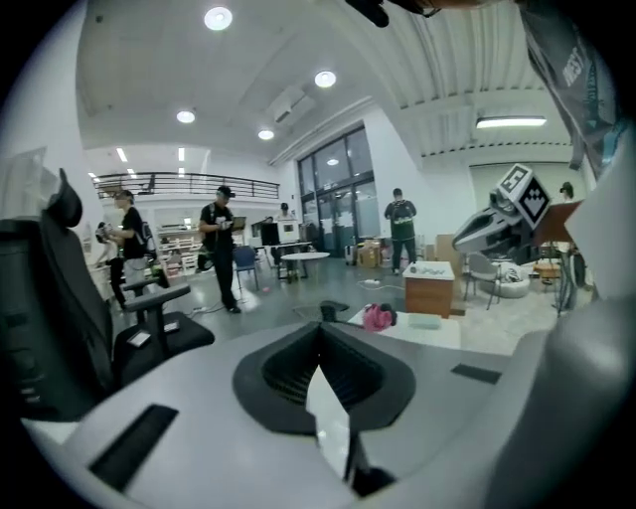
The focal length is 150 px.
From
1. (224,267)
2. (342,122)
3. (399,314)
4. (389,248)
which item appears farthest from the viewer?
(342,122)

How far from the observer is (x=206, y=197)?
14.831ft

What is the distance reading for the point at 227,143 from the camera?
184.90 inches

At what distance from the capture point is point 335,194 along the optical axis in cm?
533.6

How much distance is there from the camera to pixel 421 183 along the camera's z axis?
308.2 cm

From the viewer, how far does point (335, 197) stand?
5.355 meters

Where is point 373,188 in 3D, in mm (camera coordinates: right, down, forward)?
(1766, -1975, 4359)

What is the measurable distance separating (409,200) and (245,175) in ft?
20.572

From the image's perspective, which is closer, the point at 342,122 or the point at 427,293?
the point at 427,293

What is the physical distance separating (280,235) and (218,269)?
4.605ft

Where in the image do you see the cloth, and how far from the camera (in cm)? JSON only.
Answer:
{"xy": [378, 315], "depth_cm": 50.1}

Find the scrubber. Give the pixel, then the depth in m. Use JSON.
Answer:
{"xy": [422, 319], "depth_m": 0.506}

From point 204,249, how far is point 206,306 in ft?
2.914

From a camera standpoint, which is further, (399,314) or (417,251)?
(417,251)

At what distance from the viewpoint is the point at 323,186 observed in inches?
222.01

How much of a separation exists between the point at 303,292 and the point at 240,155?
21.554 ft

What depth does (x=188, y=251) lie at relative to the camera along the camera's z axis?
179.08 inches

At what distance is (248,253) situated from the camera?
9.005 feet

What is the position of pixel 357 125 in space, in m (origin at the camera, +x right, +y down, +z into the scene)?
(1.363, -4.235, 4.116)
